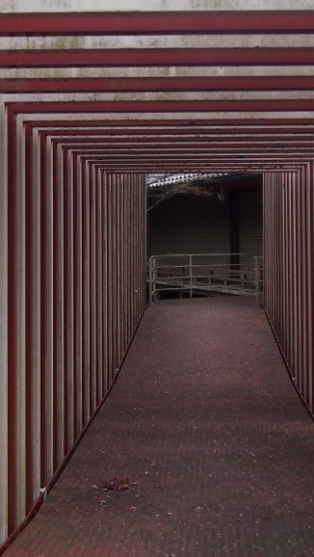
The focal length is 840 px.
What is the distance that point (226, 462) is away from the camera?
696cm

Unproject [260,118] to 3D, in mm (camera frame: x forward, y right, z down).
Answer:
(6169, 774, -1198)

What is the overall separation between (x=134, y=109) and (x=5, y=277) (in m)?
1.52

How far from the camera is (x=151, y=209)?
2439cm

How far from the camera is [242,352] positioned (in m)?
12.7

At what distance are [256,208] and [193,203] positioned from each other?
3.02 meters

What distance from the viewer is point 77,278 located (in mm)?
8055

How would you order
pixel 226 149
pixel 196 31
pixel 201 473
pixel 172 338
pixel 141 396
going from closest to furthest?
pixel 196 31 < pixel 201 473 < pixel 226 149 < pixel 141 396 < pixel 172 338

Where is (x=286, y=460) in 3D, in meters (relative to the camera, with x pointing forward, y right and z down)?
(6.98, 1.06, 1.48)

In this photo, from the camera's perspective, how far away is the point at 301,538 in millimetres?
5059

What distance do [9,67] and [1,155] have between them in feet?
2.31

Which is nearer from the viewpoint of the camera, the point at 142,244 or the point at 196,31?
the point at 196,31

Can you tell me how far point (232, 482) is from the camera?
20.8 feet

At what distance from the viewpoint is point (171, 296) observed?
2501cm

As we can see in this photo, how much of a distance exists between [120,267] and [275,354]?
8.60 feet

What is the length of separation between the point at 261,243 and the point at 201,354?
337 inches

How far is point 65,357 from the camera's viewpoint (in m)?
7.44

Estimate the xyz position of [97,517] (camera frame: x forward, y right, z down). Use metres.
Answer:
(5.64, -0.38, 1.54)

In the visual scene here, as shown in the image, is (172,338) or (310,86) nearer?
(310,86)

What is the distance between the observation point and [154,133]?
680 centimetres

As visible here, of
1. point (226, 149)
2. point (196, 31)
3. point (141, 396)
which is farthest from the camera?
point (141, 396)

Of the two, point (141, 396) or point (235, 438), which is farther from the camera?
point (141, 396)

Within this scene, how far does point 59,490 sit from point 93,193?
12.1 feet
